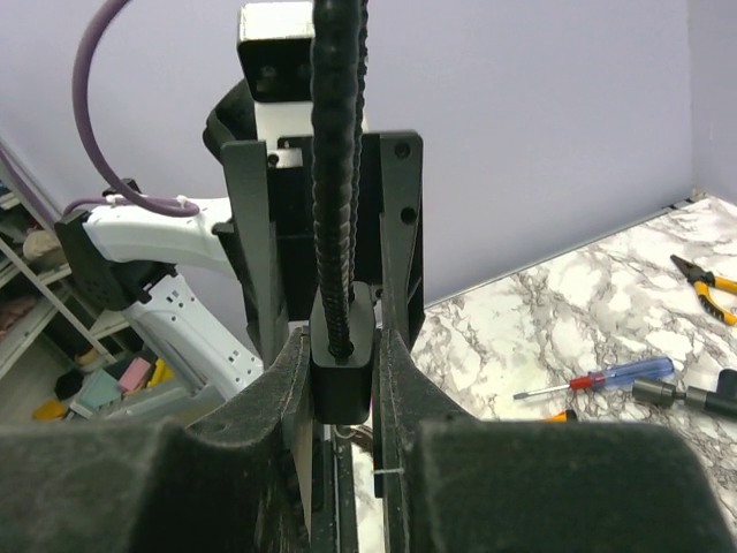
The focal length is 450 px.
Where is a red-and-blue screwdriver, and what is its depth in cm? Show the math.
Pixel: (656, 368)
Edge pixels: (513, 396), (672, 364)
Size in pixels = √((672 - 513)² + (396 - 364)²) = 162 px
True size ≈ 19.4 cm
Distance from the camera = focal length · true size / size in pixels = 450 · 19.4 / 162 = 53.9 cm
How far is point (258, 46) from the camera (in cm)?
20.1
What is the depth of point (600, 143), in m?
0.776
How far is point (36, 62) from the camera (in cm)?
60.4
